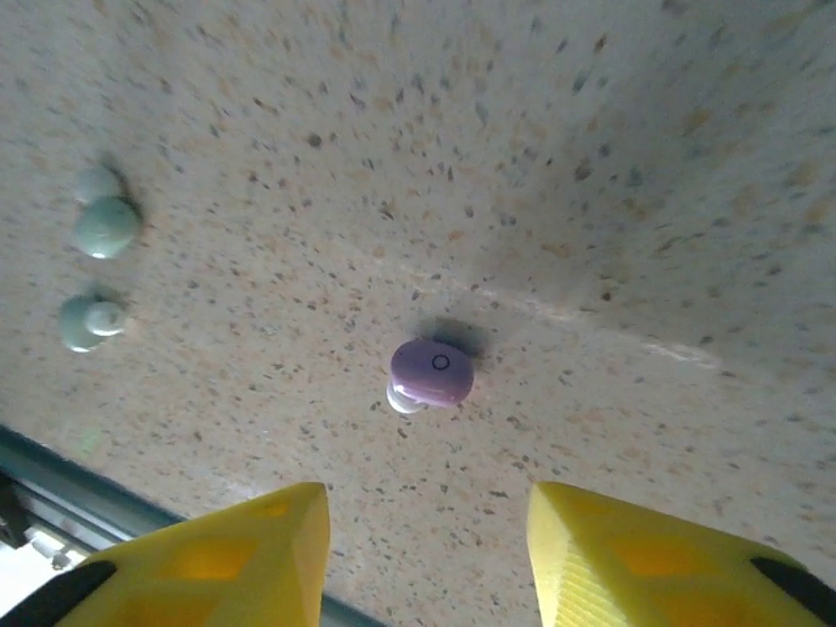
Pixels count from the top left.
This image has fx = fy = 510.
Measure the gap from the fingertips to the purple earbud at <431, 372>. (in inches) Number only. Answer: 1.5
How far past the fingertips, in the pointing direction, is the mint earbuds at <105, 225> (inches)? Number only. Answer: 3.1
How far should the hand move laterally to line up with the mint earbuds at <105, 225> (inches)? Number only. Positive means right. Answer: -3.8
